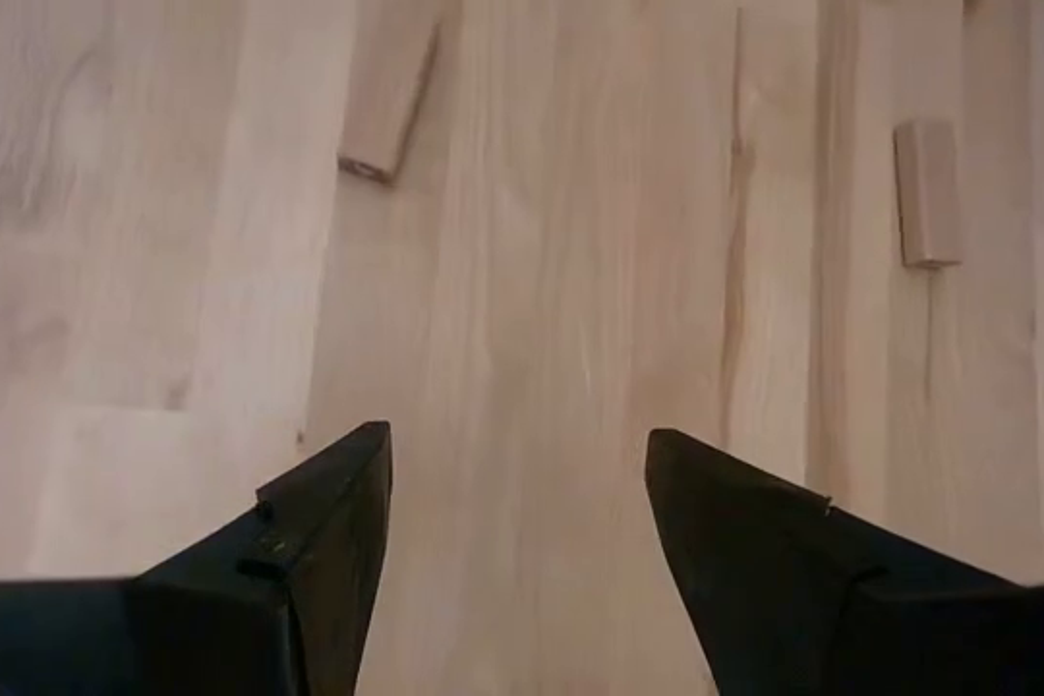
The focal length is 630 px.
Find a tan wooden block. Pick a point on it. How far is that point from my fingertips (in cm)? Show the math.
Where the fingertips would meet: pixel (531, 464), depth ≈ 11.0 cm
Tan wooden block: pixel (925, 145), depth ≈ 33.9 cm
Ahead = object depth − fingertip depth = 33.9 − 11.0 = 22.9 cm
Right of the fingertips ≈ 23.7 cm
Down from the fingertips ≈ -13.3 cm
Total distance = √(ahead² + right² + down²) = √(22.9² + 23.7² + (-13.3)²) = 35.5 cm
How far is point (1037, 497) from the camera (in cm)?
32.8
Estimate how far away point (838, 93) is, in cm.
33.2
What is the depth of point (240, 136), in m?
0.263
